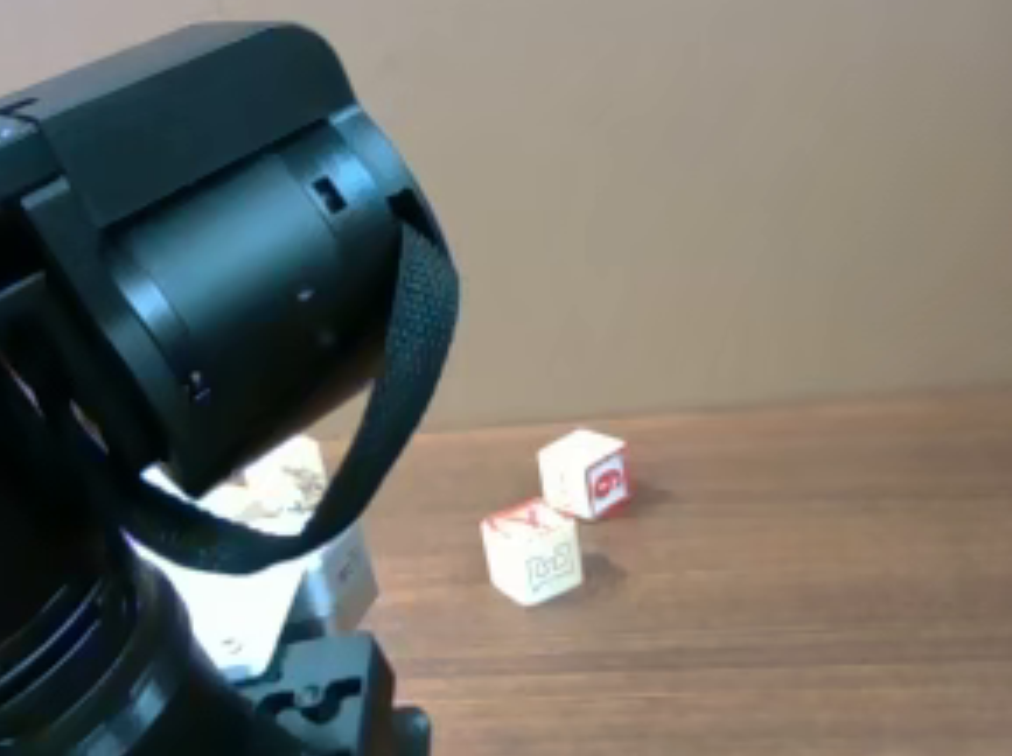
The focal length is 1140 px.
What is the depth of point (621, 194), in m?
0.585
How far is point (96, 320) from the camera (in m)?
0.164
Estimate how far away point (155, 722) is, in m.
0.193
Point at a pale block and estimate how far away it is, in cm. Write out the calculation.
Location: (534, 547)
Opposite edges: (524, 506), (541, 599)
Apparent span = sqrt((541 - 524)**2 + (599 - 506)**2) = 95 px
Physical span ~ 3.9 cm
Depth = focal length * physical span / apparent span = 1140 * 3.9 / 95 = 46.8 cm
